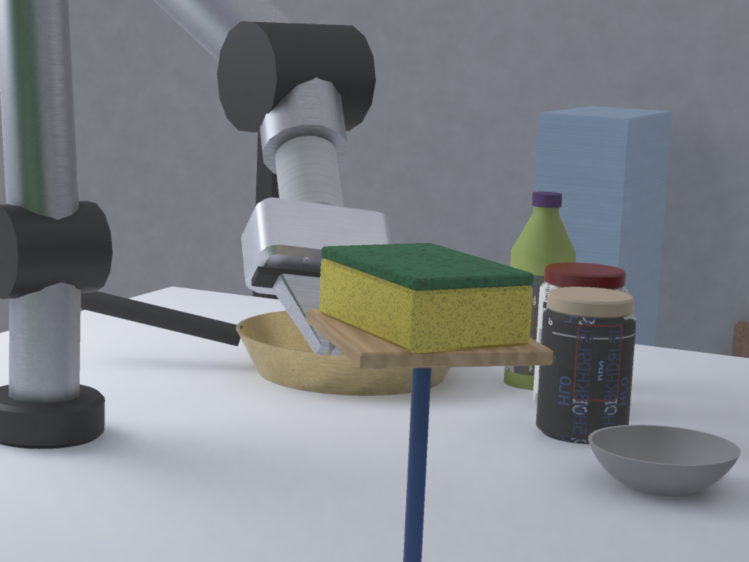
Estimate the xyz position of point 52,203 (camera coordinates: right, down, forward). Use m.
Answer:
(-0.266, -0.064, 1.309)

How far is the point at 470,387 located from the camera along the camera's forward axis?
160.5cm

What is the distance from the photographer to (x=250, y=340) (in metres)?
1.573

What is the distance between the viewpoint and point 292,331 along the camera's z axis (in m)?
1.720

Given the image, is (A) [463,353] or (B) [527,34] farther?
(B) [527,34]

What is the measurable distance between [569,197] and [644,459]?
85.93 inches

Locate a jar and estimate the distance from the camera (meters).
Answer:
(586, 362), 1.391 meters

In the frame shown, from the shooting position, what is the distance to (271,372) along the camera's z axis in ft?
5.169

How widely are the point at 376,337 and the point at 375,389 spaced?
75.9cm

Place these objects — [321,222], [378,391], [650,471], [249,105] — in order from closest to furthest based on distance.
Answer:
1. [321,222]
2. [249,105]
3. [650,471]
4. [378,391]

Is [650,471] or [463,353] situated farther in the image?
[650,471]

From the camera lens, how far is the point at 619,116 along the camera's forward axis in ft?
11.361

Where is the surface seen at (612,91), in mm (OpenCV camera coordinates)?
(607, -482, 4050)

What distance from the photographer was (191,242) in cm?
463.0

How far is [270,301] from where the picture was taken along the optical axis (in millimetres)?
2021

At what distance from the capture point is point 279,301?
202.4 cm

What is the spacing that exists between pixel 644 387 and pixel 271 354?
15.40 inches

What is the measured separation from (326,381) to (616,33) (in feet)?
8.760
